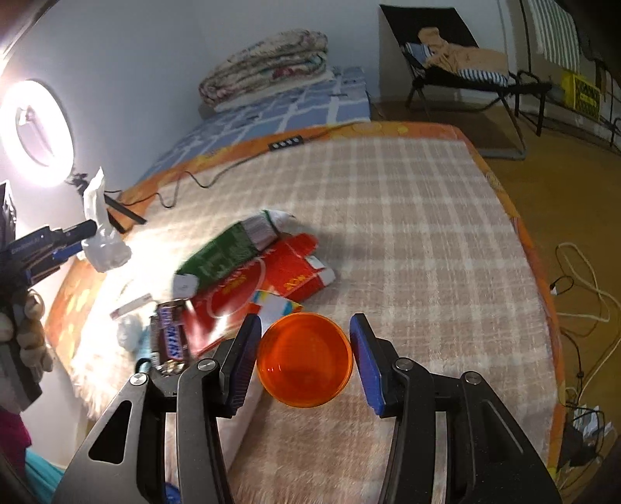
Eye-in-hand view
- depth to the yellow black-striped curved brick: not visible
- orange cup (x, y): (305, 360)
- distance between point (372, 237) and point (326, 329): 156 millimeters
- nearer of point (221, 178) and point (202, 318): point (202, 318)
